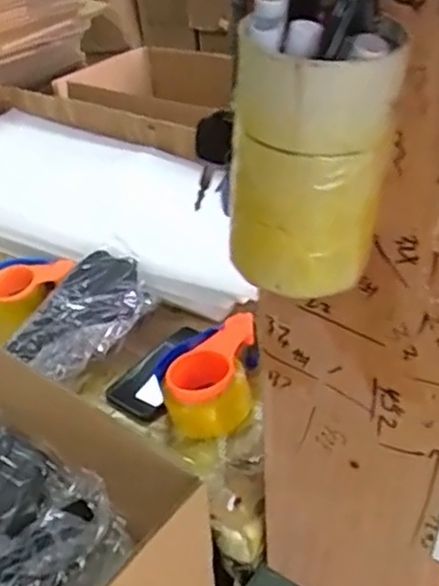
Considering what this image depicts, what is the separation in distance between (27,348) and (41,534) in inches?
9.17

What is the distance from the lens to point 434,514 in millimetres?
531

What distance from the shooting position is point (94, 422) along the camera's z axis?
679 mm

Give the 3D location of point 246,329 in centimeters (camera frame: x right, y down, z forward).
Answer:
(3.3, 4.5, 81.7)

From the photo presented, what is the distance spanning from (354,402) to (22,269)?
24.59 inches

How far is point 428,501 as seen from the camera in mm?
526

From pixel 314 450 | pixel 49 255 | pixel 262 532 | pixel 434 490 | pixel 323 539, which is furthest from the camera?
pixel 49 255

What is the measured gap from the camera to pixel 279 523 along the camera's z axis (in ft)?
2.209

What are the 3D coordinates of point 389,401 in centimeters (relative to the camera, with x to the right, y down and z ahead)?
(12.4, 7.9, 49.0)

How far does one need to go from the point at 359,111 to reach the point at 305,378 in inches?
10.76

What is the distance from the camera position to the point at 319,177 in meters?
0.323

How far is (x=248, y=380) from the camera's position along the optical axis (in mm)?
807

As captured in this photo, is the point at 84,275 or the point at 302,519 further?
the point at 84,275

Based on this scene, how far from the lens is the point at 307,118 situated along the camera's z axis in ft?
0.998

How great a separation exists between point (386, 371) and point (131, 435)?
29.1 cm

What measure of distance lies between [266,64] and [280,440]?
0.382m

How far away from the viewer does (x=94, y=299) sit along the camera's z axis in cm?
87.7

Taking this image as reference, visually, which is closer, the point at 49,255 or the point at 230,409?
the point at 230,409

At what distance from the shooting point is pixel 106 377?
0.859 m

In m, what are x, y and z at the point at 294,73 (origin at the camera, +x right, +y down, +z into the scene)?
(0.033, -0.097, 0.294)

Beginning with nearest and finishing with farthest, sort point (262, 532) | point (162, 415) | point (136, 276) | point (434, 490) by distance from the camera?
point (434, 490)
point (262, 532)
point (162, 415)
point (136, 276)

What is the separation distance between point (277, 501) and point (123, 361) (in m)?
0.323

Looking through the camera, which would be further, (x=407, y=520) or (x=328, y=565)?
(x=328, y=565)
